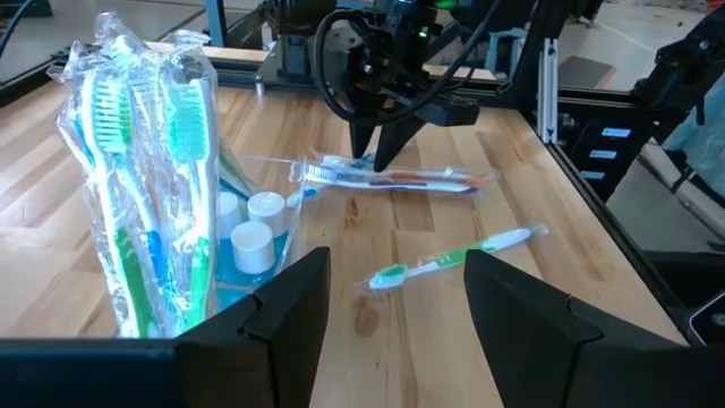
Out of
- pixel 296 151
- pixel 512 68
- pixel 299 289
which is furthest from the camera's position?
pixel 512 68

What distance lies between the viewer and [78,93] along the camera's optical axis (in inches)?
5.88

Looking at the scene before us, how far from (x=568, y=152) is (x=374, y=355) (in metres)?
0.558

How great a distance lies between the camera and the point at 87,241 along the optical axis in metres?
0.315

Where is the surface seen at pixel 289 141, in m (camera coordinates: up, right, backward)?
(0.085, -0.097, -0.472)

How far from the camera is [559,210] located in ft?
1.317

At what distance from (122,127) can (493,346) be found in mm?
162

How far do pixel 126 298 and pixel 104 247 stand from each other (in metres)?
0.025

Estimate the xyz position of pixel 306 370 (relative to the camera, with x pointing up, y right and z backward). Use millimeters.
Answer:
(-36, -13, -80)

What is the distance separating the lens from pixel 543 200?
414mm

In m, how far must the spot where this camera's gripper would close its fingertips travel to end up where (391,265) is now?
0.198

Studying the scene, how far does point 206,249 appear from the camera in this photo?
0.162 metres

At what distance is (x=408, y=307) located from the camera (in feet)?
0.948

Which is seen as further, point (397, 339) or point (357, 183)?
point (357, 183)

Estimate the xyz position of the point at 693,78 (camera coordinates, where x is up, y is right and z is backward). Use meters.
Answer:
(0.198, 0.506, -0.558)

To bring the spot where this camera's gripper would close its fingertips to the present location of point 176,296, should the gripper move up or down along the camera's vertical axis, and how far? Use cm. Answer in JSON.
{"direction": "down", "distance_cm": 2.2}

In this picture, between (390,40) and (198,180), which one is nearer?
(198,180)

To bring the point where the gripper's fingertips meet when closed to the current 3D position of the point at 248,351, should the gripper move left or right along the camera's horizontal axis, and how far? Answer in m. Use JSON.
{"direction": "left", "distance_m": 0.027}

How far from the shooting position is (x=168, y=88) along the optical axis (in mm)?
136

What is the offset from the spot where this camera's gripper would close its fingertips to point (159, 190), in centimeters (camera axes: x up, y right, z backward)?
(2.6, -10.0, -4.9)

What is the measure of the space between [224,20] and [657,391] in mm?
1782

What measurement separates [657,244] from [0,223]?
218.4 centimetres

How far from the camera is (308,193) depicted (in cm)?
37.6

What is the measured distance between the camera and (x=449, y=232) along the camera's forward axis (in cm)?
36.0

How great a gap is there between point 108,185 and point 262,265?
8.3 centimetres

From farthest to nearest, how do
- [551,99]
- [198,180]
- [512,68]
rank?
[512,68], [551,99], [198,180]
